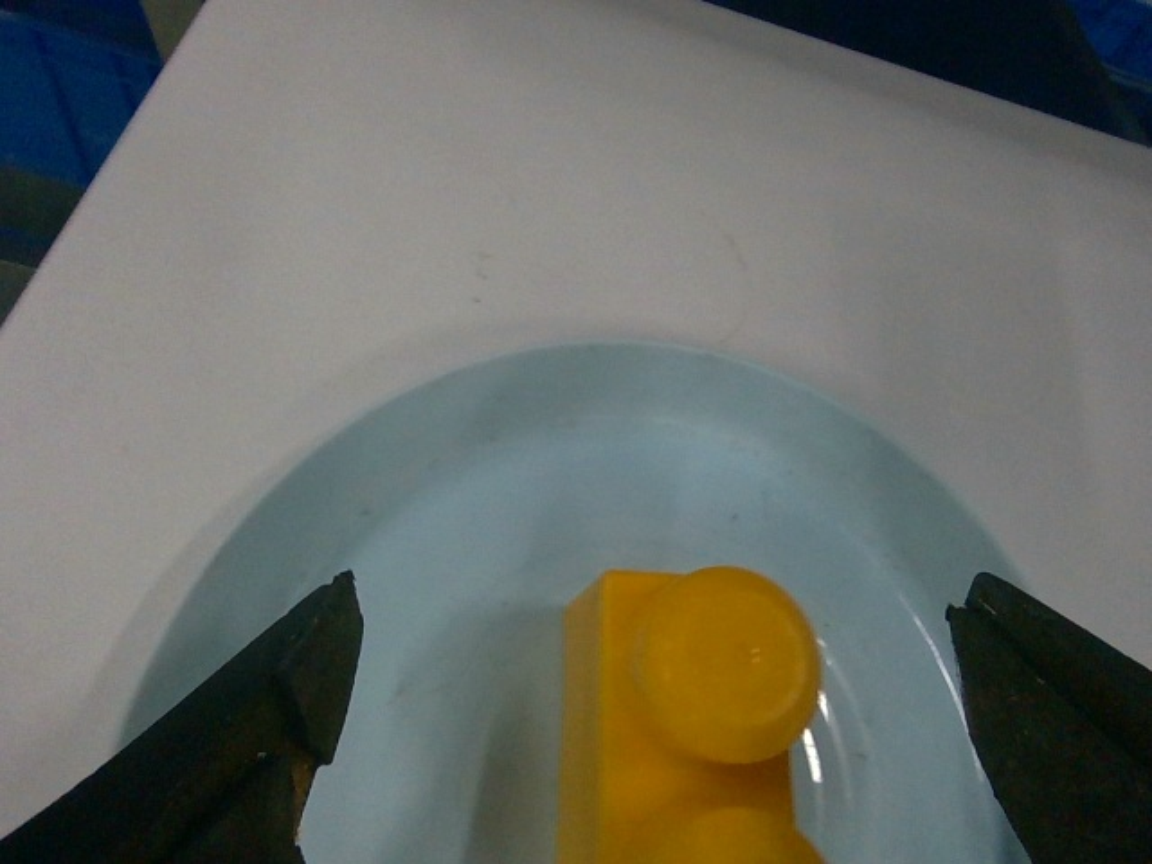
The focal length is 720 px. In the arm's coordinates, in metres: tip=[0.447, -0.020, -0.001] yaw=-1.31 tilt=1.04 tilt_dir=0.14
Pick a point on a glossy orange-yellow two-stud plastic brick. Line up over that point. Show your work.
Glossy orange-yellow two-stud plastic brick: pixel (693, 711)
Spot straight below the gripper: (655, 611)
Error right in the picture ≈ 0.005 m
Error up in the picture ≈ -0.014 m
Picture right, in the arm's axes = (cos(yaw), sin(yaw)) = (cos(-1.31), sin(-1.31)) = (0.258, -0.966)
Picture up, in the arm's axes = (-sin(yaw), cos(yaw)) = (0.966, 0.258)
Move = error right * picture right + error up * picture up = 0.005 * (0.258, -0.966) + (-0.014) * (0.966, 0.258) = (-0.012, -0.008) m
New position = tip + move = (0.447, -0.020) + (-0.012, -0.008) = (0.435, -0.028) m
Length of the move = sqrt((-0.012)^2 + (-0.008)^2) = 0.014 m
Already lined up (within 0.02 m)? 0.014 < 0.02, so yes
